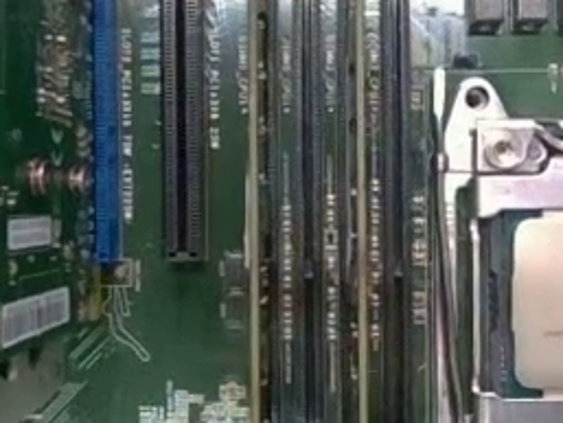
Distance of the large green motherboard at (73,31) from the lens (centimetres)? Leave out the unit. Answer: 18.2
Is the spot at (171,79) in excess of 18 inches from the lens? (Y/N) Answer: N.
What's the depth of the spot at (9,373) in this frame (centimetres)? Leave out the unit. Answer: 15.9
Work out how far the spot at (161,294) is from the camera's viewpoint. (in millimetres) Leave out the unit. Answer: 205
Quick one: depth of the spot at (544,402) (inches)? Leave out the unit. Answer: 7.6
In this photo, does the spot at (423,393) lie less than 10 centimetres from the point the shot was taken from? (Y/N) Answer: N.
